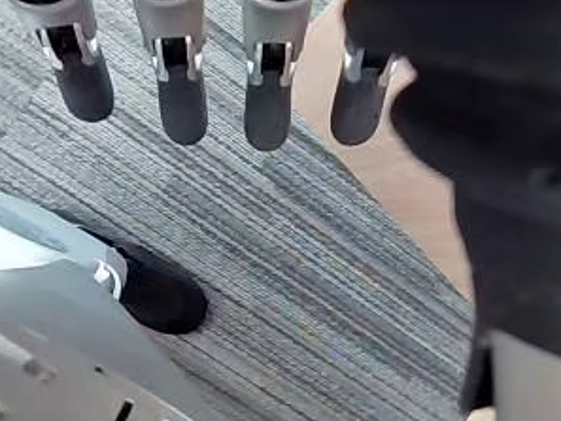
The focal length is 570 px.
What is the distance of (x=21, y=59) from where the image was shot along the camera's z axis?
553 millimetres

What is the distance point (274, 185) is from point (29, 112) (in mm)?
258

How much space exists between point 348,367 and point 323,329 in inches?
2.04

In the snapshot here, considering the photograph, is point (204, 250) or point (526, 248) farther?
point (204, 250)

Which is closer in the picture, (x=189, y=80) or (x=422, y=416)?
(x=189, y=80)

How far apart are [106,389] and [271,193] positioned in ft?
1.647

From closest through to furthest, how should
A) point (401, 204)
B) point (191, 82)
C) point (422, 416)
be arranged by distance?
point (191, 82) → point (401, 204) → point (422, 416)

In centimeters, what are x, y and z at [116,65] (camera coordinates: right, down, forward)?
(-16.7, -14.8, 57.9)

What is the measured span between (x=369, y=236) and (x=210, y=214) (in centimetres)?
18.2

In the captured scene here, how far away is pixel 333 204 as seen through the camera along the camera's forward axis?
637 millimetres

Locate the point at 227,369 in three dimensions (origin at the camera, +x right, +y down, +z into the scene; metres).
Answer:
(-0.056, 0.166, 0.590)

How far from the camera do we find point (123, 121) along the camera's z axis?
0.577 m

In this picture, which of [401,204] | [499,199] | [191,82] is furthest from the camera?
[401,204]

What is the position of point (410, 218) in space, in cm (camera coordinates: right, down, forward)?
(12.6, 0.7, 56.5)

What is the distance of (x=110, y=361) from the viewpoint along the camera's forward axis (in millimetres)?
198

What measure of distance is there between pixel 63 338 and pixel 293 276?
45.9cm

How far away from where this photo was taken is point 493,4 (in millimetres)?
43

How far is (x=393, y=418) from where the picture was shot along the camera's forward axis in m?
0.642

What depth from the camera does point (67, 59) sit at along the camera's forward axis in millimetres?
145

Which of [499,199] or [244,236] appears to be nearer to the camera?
[499,199]

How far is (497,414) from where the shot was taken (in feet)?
0.226

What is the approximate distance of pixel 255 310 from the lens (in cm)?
60.3

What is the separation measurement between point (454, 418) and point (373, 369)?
4.71 inches
